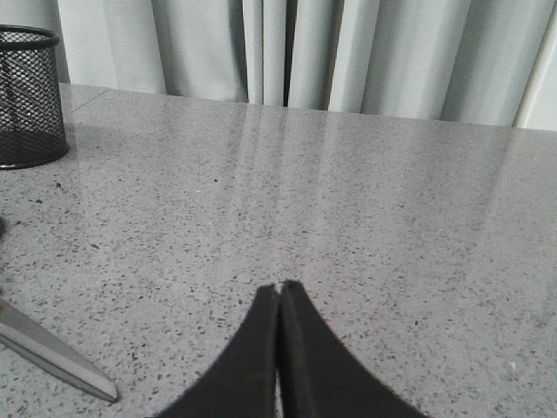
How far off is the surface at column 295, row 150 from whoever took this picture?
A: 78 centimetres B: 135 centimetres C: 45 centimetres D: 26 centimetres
C
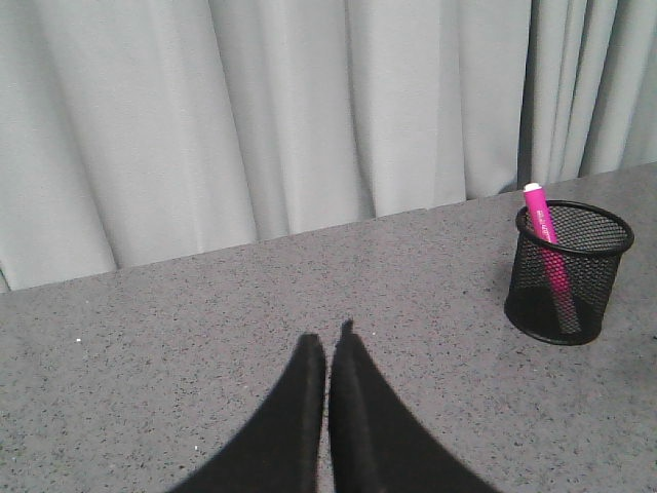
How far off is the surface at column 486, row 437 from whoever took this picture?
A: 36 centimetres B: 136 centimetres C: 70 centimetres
A
